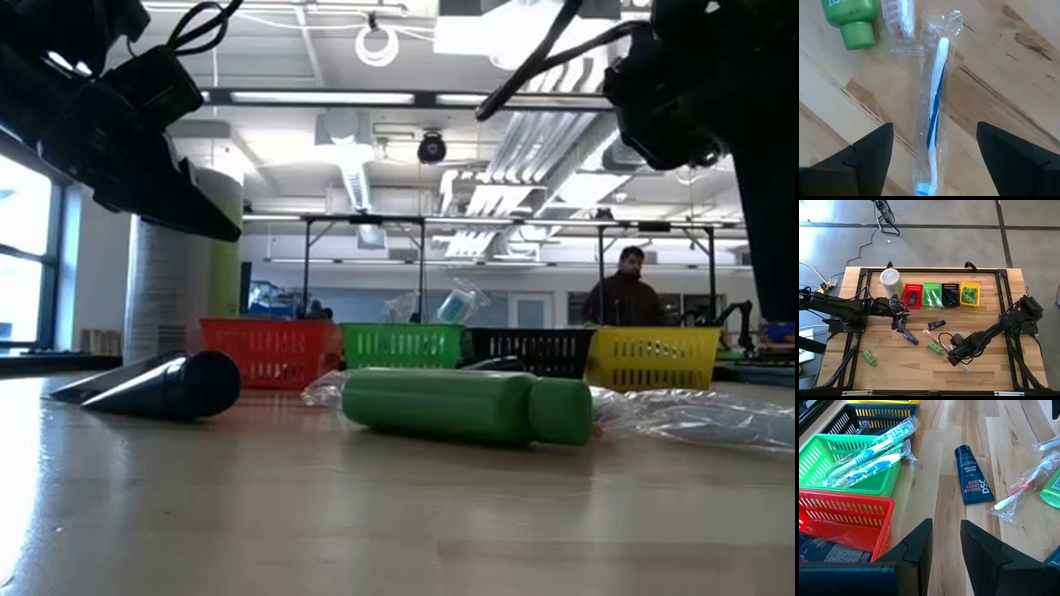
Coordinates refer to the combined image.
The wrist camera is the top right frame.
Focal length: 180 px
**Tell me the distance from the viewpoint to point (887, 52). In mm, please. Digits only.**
139

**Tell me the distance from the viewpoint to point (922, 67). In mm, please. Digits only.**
140

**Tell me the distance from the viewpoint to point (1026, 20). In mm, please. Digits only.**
121

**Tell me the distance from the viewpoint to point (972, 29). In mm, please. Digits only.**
128

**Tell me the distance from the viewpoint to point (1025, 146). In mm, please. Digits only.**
74

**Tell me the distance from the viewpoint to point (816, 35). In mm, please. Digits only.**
148

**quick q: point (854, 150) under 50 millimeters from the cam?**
nope

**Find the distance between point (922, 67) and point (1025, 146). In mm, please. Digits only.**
91

